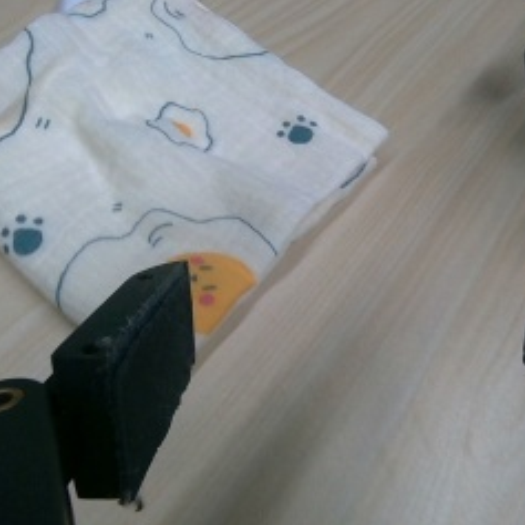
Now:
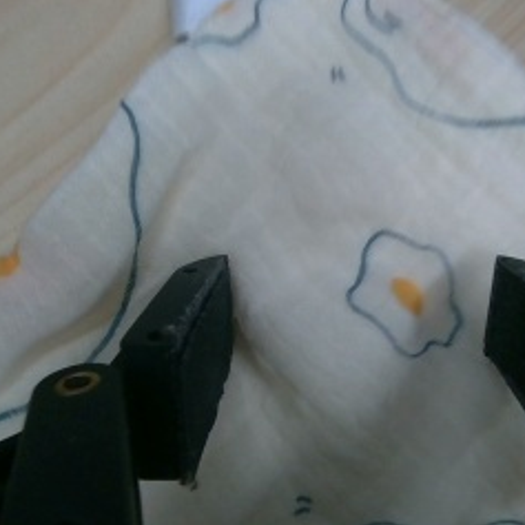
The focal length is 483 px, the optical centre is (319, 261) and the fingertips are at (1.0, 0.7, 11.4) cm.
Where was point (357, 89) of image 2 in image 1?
[160, 43]
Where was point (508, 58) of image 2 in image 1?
[239, 30]
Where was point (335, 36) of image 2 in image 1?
[148, 18]
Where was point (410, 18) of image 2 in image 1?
[189, 13]
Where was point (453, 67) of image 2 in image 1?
[210, 34]
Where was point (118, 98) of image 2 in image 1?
[23, 25]
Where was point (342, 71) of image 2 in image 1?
[152, 34]
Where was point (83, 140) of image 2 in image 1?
[0, 39]
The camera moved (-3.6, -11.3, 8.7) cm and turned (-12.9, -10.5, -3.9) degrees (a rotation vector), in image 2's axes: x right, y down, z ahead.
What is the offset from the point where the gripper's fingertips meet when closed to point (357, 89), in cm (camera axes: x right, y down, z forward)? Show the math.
In image 1: (160, 43)
Lens distortion: small
With the camera's turn undone = (160, 43) rotated by (12.9, 10.5, 3.9) degrees = (259, -101)
Disparity in y = -101 - 89 = -190 px
Pixels from centre = -101 - 261 = -362 px
Depth = (focal length * move down - pixels from centre * move ahead) / disparity = (483 * (-11.3) - (-362) * 8.7) / (-190) = (-5457.9 - (-3149.4)) / (-190) = -2308.5 / (-190) = 12.2 cm
Right of the camera = (x - centre x) * depth / focal length = (357 - 319) * 12.2 / 483 = 1.0 cm
Down from the camera = (y - centre y) * depth / focal length = (89 - 261) * 12.2 / 483 = -4.3 cm
Offset = (right, down, depth) - fingertips = (1.0, -4.3, 12.2) - (1.0, 0.7, 11.4) = (0.0, -5.0, 0.8) cm
Would the fingertips close on that exact spot? no
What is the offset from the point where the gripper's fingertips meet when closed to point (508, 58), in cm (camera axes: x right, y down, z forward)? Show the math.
In image 1: (239, 30)
Lens distortion: small
With the camera's turn undone = (239, 30) rotated by (12.9, 10.5, 3.9) degrees = (345, -122)
Disparity in y = -122 - 58 = -180 px
Pixels from centre = -122 - 261 = -383 px
Depth = (focal length * move down - pixels from centre * move ahead) / disparity = (483 * (-11.3) - (-383) * 8.7) / (-180) = (-5457.9 - (-3332.1)) / (-180) = -2125.8 / (-180) = 11.8 cm
Right of the camera = (x - centre x) * depth / focal length = (508 - 319) * 11.8 / 483 = 4.6 cm
Down from the camera = (y - centre y) * depth / focal length = (58 - 261) * 11.8 / 483 = -5.0 cm
Offset = (right, down, depth) - fingertips = (4.6, -5.0, 11.8) - (1.0, 0.7, 11.4) = (3.6, -5.7, 0.4) cm
Would the fingertips close on that exact spot? no
